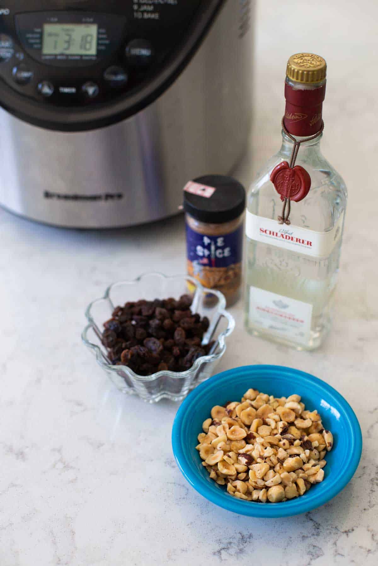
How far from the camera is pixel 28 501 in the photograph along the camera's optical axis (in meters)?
0.61

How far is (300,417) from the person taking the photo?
2.14 ft

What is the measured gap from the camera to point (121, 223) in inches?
35.7

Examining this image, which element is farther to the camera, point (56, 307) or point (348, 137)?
point (348, 137)

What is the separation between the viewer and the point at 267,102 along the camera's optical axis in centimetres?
122

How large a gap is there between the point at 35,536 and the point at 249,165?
0.72 m

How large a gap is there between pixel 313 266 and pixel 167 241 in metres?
0.31

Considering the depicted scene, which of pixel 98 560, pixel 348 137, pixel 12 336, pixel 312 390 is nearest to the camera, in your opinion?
pixel 98 560

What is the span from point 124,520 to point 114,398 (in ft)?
0.54

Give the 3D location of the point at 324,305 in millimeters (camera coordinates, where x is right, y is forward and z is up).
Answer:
(169, 738, -28)

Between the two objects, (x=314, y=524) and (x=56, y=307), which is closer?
(x=314, y=524)

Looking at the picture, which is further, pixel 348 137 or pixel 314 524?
pixel 348 137

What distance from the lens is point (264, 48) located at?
133 centimetres

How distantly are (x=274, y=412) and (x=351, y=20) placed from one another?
1117 millimetres

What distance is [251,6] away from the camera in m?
0.92

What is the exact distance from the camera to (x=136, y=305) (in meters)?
0.77

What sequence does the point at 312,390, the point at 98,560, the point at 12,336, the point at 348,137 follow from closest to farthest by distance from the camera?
the point at 98,560, the point at 312,390, the point at 12,336, the point at 348,137

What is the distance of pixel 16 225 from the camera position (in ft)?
3.28

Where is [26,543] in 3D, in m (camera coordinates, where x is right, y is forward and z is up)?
(-0.16, 0.58, -0.26)

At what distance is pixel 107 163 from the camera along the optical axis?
0.84 meters

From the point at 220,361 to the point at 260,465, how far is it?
0.19 metres

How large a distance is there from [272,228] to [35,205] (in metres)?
0.41

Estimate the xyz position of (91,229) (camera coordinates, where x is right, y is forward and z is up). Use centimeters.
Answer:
(-16, 95, 9)
